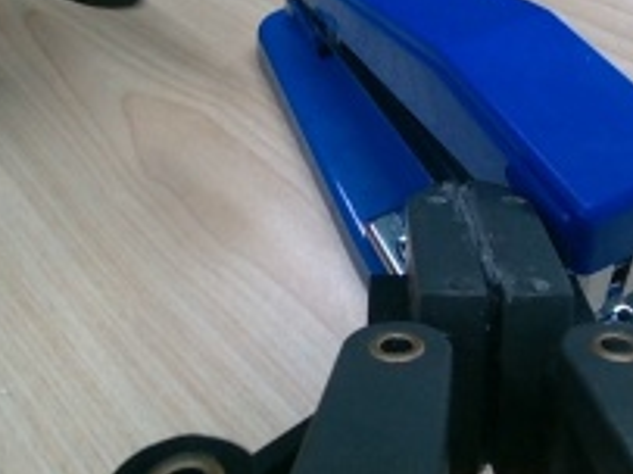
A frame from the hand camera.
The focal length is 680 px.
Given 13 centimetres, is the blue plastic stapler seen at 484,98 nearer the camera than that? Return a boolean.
true
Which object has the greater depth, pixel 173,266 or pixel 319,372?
I think pixel 173,266.
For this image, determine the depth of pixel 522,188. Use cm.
Looks like 8.2 centimetres.
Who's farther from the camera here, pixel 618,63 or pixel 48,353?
My answer is pixel 618,63.
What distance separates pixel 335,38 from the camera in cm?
Around 16.6 centimetres.
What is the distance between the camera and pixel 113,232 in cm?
Estimated at 16.7 centimetres.
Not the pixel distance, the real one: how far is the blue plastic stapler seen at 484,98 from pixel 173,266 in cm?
Roughly 9.4 centimetres.
